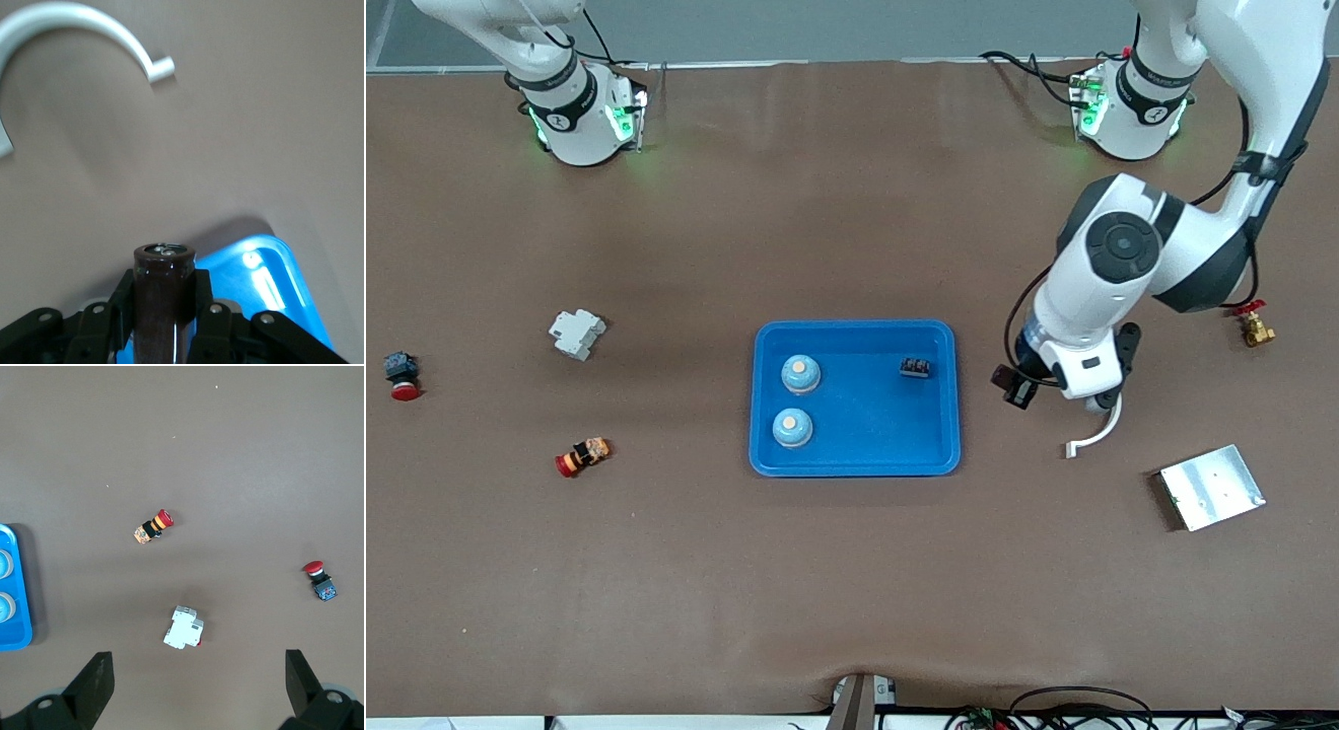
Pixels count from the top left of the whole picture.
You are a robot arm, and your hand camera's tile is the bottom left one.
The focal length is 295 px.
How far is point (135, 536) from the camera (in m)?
0.580
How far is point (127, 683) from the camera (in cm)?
64.5
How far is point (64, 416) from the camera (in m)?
0.578
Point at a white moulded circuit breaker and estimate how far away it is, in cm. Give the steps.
Location: (184, 627)
Edge pixels: (179, 648), (193, 609)
Apparent size = √((193 − 179)² + (648 − 609)²) = 41 px
Actual size ≈ 8.3 cm
Distance from the camera = focal length × actual size ÷ apparent size = 295 × 8.3 ÷ 41 = 59.7 cm
